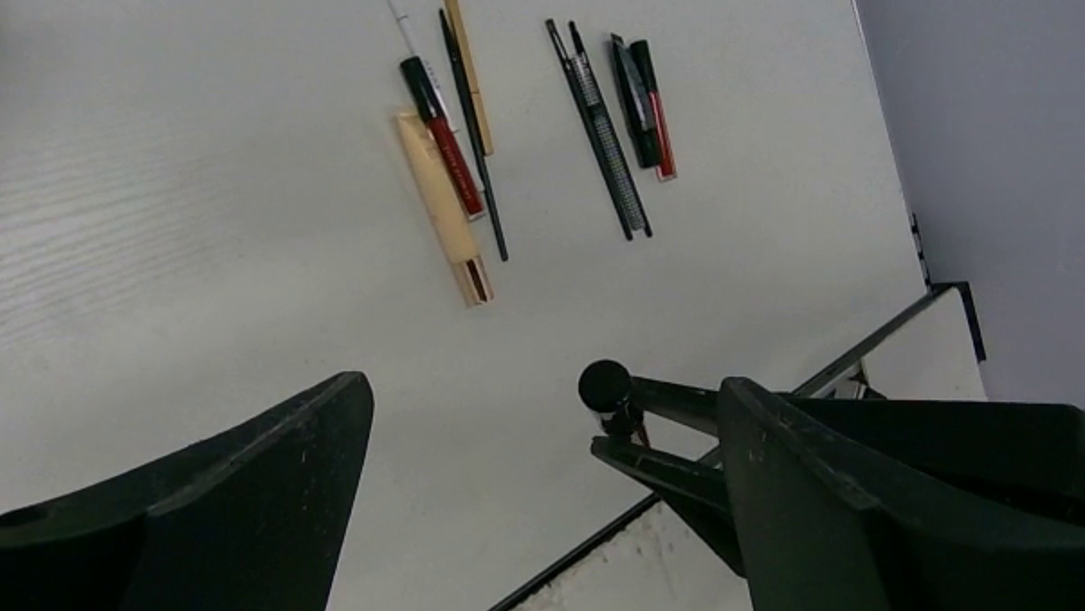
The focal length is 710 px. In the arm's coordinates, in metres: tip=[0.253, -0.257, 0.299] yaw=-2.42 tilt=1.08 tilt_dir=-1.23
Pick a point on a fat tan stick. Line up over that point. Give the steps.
Fat tan stick: at (429, 173)
Where the gripper would land: (263, 368)
Gap right in the image: about 0.085 m
Gap up in the image: about 0.116 m
Image right, in the arm's axes = (cos(yaw), sin(yaw)) = (cos(-2.42), sin(-2.42)) = (-0.751, -0.661)
Image up, in the arm's axes = (-sin(yaw), cos(yaw)) = (0.661, -0.751)
Move = gap right * image right + gap up * image up = 0.085 * (-0.751, -0.661) + 0.116 * (0.661, -0.751) = (0.013, -0.143) m
Target = tip + move = (0.253, -0.257) + (0.013, -0.143) = (0.266, -0.400) m
Distance to move = sqrt(0.013^2 + (-0.143)^2) = 0.144 m
Lined up before the move (within 0.02 m)? 0.144 >= 0.02, so no
